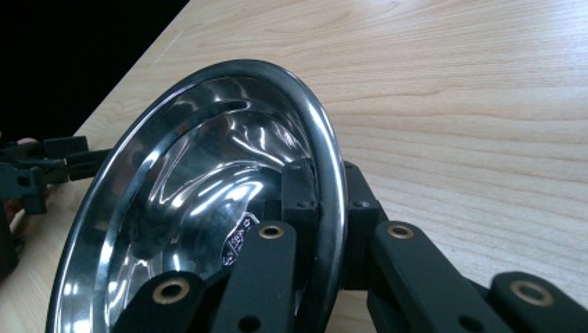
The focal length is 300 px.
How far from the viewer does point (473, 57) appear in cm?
16.4

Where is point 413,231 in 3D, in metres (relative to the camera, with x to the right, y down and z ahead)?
(0.030, 0.016, 0.074)

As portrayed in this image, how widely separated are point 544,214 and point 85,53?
81.9 cm

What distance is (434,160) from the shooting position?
0.142m

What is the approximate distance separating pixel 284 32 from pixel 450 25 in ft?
0.505

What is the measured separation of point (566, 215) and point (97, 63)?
83.0 cm

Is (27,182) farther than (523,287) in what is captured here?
Yes

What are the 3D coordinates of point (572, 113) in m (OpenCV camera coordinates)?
(0.116, -0.023, 0.124)

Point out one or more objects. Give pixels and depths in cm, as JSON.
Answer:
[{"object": "bowl", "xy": [201, 201], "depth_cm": 17.9}]

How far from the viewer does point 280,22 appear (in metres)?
0.308

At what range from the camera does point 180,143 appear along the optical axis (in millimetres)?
184

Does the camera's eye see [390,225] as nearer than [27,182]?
Yes

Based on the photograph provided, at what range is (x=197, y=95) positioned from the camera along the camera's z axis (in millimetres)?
170

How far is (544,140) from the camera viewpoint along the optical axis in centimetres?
12.4

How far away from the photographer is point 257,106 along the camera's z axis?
0.163 metres

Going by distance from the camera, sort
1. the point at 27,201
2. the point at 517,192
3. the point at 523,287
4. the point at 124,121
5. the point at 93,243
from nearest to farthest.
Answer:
the point at 523,287
the point at 517,192
the point at 93,243
the point at 27,201
the point at 124,121

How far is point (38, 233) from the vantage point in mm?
317

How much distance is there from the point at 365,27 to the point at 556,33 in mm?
119
